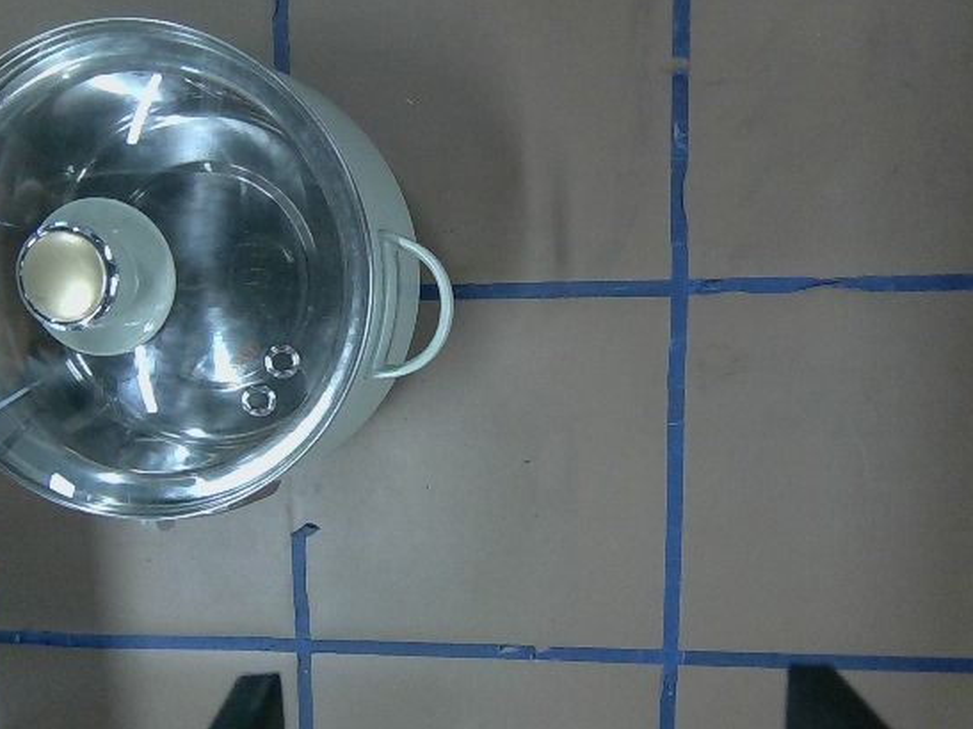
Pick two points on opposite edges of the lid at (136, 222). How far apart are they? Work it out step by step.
Real size ~ 24.1 cm
Endpoints: (136, 20), (136, 516)
Apparent size = 516 - 20 = 496 px
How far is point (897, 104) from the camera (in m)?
0.476
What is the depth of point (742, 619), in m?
0.526
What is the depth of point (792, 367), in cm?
50.2
